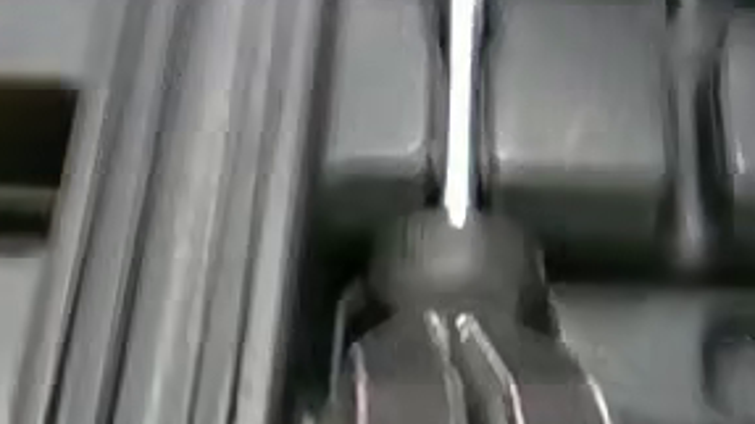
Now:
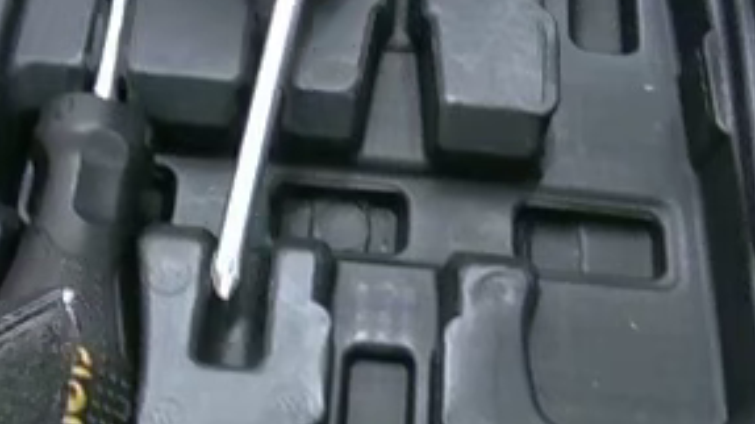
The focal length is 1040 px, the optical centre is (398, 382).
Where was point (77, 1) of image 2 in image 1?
[403, 61]
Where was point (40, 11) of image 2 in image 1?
[354, 83]
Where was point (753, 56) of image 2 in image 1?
out of view
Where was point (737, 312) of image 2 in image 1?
out of view
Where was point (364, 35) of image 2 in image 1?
out of view
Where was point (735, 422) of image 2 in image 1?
out of view
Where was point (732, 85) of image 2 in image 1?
out of view
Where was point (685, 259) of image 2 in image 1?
out of view
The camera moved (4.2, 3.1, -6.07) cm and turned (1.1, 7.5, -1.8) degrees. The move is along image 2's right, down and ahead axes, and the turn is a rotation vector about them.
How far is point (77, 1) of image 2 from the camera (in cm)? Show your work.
In image 1: (403, 61)
Lens distortion: small
Without the rotation = (403, 61) rotated by (-1.1, -7.5, 1.8) degrees = (276, 79)
Parallax in x = 276 - 77 = 199 px
Pixels from centre = 276 - 398 = -122 px
Depth = (focal length * move right - pixels from centre * move ahead) / parallax = (1040 * 4.2 - (-122) * (-6.07)) / 199 = (4368 - 740.54) / 199 = 3627.46 / 199 = 18.2 cm
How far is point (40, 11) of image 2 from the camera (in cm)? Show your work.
In image 1: (354, 83)
Lens distortion: small
Without the rotation = (354, 83) rotated by (-1.1, -7.5, 1.8) degrees = (226, 97)
Parallax in x = 226 - 40 = 186 px
Pixels from centre = 226 - 398 = -172 px
Depth = (focal length * move right - pixels from centre * move ahead) / parallax = (1040 * 4.2 - (-172) * (-6.07)) / 186 = (4368 - 1044.04) / 186 = 3323.96 / 186 = 17.9 cm
